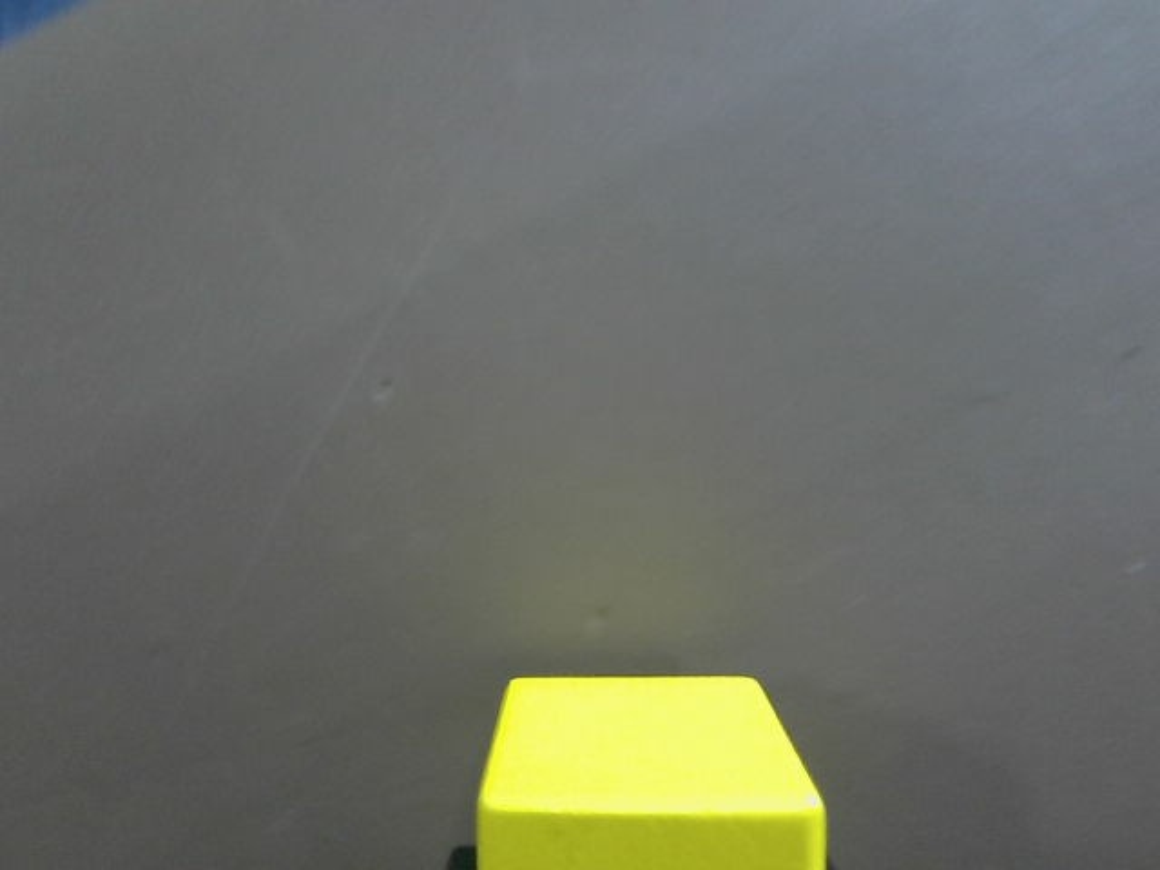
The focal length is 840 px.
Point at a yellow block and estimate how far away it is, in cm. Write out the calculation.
Pixel: (613, 771)
Opposite edges: (484, 773), (805, 773)
Size in the image = 805 − 484 = 321 px
Physical size ≈ 4.6 cm
Depth = focal length × physical size / size in the image = 840 × 4.6 / 321 = 12.0 cm
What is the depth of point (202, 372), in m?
0.16
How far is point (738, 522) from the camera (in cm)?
16.9
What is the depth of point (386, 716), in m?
0.17
